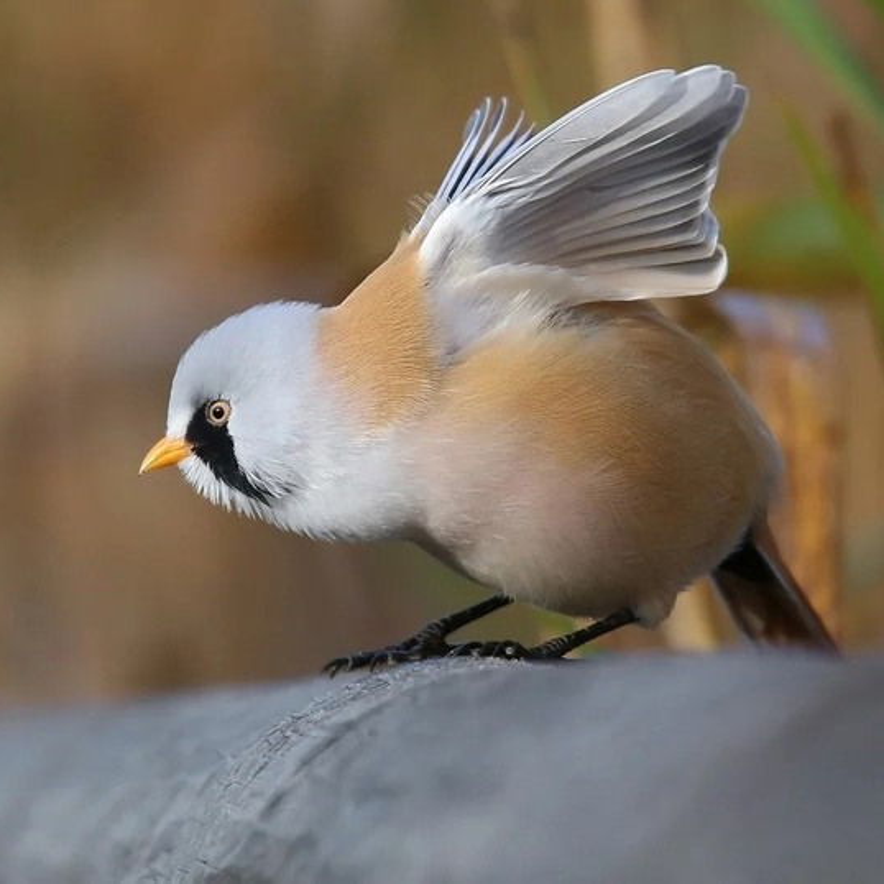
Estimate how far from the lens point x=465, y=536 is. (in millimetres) Relative to the camera, point x=465, y=536 sits at a depth of 322 mm.
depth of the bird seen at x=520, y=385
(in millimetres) The z-distance from the camera to the bird seen at x=520, y=385 is 322 mm.
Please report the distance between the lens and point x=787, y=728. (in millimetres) The distance from the camera to point x=787, y=728 is 208 mm.
